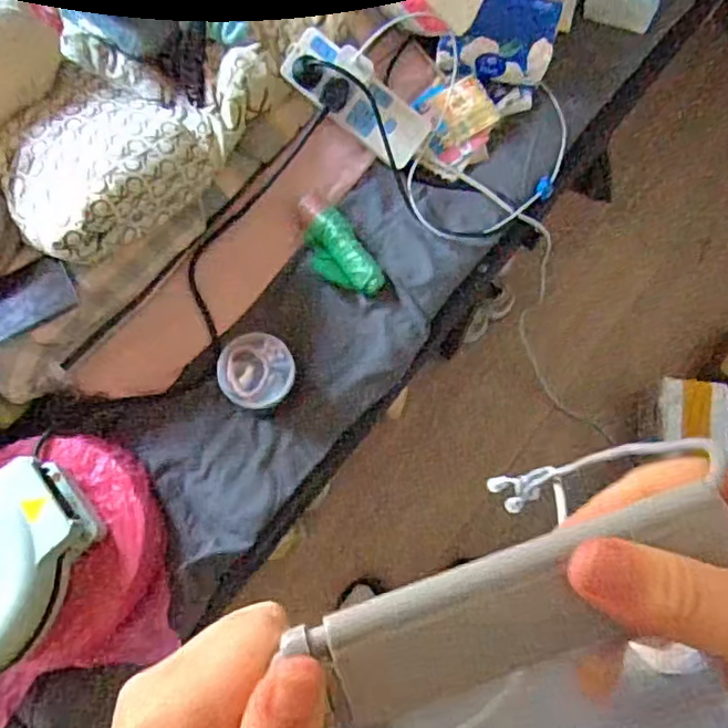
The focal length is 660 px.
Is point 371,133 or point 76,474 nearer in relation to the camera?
point 76,474

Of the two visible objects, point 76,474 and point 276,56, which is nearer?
point 76,474

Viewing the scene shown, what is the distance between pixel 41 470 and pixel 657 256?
43.56 inches

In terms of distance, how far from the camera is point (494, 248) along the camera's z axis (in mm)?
805

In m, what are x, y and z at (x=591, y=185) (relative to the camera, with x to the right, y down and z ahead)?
(0.460, -0.362, 1.327)

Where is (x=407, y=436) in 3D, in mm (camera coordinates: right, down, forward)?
(79, 131, 1183)

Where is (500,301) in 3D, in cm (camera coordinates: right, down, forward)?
(24.7, -11.3, 118.5)

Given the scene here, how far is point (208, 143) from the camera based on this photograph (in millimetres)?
749

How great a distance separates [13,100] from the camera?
2.194 feet

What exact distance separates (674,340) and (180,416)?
90.4 cm

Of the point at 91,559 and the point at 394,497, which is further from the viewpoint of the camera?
the point at 394,497

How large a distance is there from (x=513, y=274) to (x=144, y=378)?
2.259 feet

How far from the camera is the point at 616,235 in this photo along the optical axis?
1292 millimetres

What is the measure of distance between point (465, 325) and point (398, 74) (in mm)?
465

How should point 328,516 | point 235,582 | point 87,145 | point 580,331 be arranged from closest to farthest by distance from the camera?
point 87,145
point 235,582
point 328,516
point 580,331

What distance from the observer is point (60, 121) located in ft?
2.179

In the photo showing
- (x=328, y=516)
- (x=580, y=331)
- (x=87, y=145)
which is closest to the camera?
(x=87, y=145)

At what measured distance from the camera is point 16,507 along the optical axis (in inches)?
24.23

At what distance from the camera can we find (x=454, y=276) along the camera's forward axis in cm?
79.9

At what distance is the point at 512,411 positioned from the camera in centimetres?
118.9

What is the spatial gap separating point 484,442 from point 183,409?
24.01 inches

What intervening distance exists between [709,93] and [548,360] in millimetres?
641

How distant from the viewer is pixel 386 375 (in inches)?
30.24
